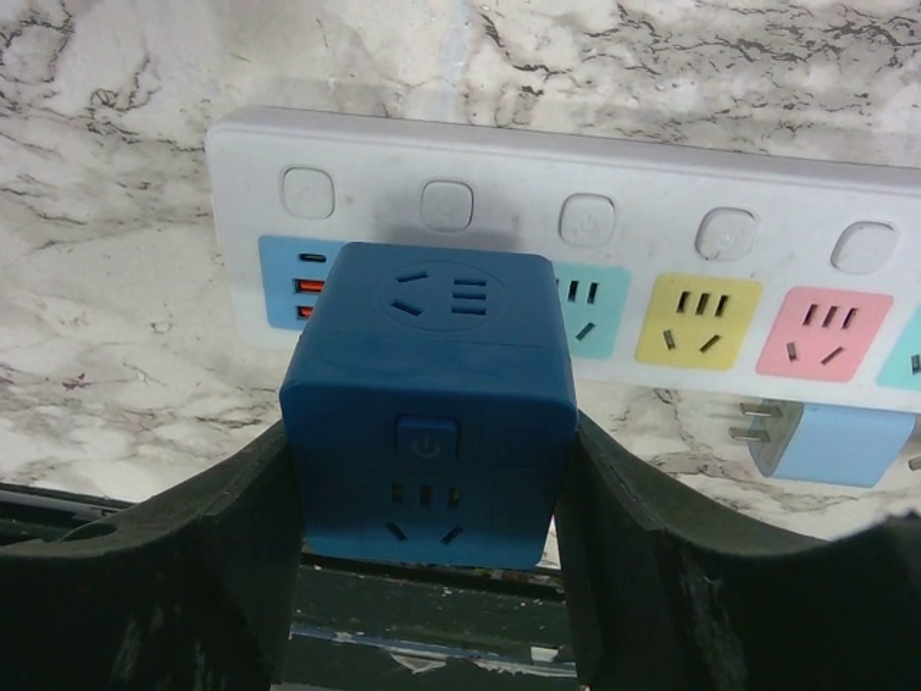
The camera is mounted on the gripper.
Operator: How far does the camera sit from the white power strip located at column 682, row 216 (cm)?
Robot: around 17 centimeters
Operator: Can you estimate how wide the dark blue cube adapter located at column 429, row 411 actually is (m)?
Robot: around 0.06 meters
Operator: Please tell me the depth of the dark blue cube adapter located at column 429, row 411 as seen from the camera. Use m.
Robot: around 0.11 meters
